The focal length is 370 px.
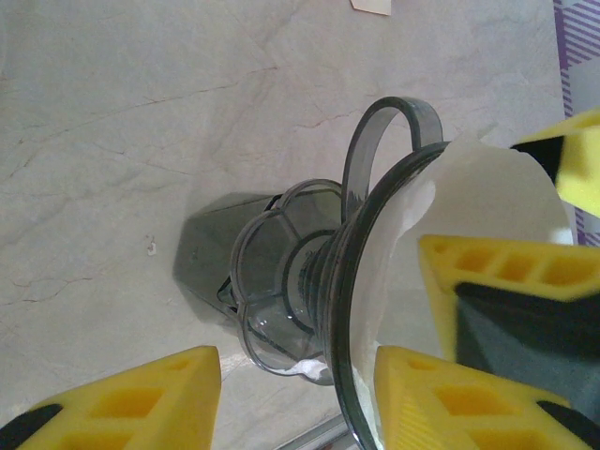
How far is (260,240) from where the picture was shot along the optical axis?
0.518ft

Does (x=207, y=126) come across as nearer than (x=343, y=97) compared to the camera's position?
Yes

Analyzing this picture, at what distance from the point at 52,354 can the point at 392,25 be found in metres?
0.374

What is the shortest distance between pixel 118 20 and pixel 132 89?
0.042 m

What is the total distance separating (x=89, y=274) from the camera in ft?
0.691

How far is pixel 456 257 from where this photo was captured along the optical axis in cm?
10.6

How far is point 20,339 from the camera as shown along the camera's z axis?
0.633 feet

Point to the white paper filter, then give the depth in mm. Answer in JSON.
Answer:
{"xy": [487, 187], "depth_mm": 116}

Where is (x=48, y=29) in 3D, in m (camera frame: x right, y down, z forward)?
(-0.137, -0.109, 0.202)

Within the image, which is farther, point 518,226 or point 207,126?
point 207,126

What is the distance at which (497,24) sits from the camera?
0.441 meters

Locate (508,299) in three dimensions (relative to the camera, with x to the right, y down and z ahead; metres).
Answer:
(0.049, 0.017, 0.084)

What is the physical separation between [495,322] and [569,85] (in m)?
0.659

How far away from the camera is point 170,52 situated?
0.777 feet

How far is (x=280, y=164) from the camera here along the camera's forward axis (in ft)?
0.914

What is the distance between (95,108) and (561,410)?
0.799 ft

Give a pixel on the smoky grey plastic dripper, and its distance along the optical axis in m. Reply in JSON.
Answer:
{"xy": [282, 272], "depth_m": 0.161}

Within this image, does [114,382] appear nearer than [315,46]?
Yes

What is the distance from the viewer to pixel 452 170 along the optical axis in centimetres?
10.6
